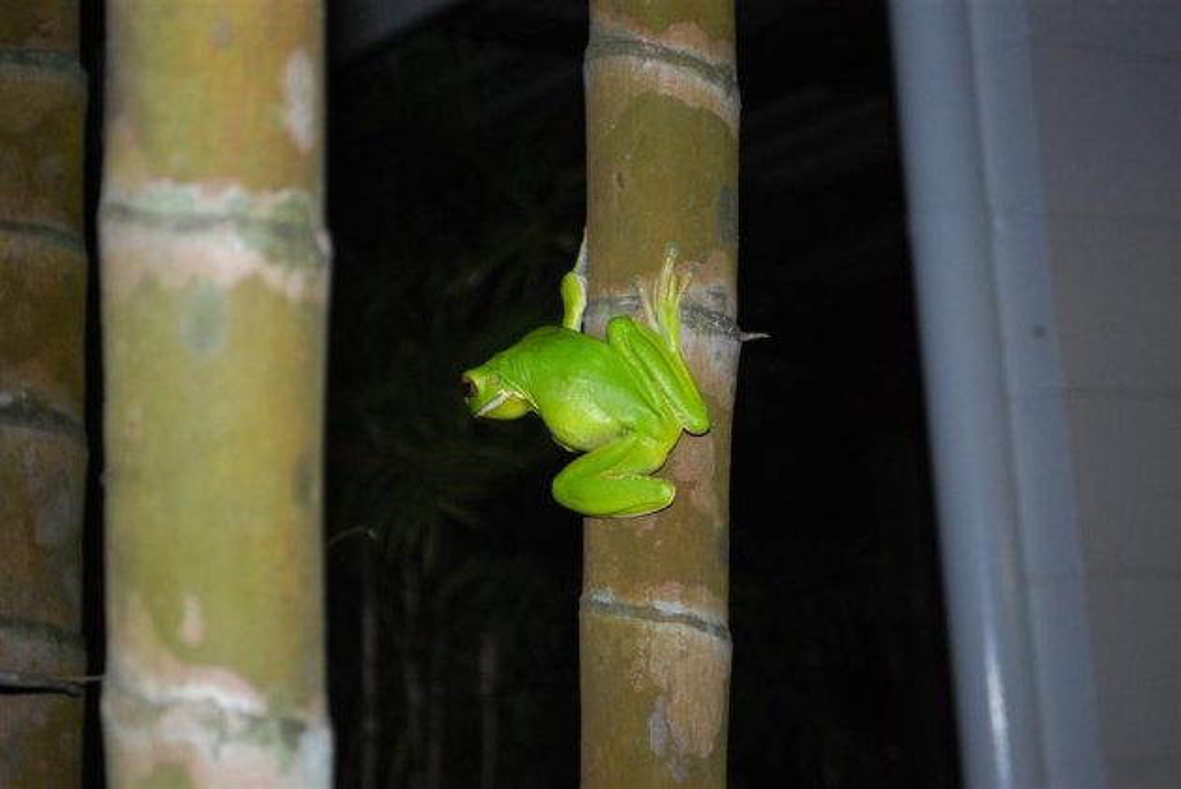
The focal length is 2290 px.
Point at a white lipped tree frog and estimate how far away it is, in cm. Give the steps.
Position in the image: (602, 396)
Endpoints: (583, 240), (627, 516)
Span in pixels = sqrt((627 - 583)**2 + (516 - 240)**2) = 279 px
Actual span ~ 9.8 cm
Distance = focal length * actual span / span in pixels = 2290 * 9.8 / 279 = 80.4 cm
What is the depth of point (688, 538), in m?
0.742
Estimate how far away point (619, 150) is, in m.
0.746
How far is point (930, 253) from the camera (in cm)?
115.5
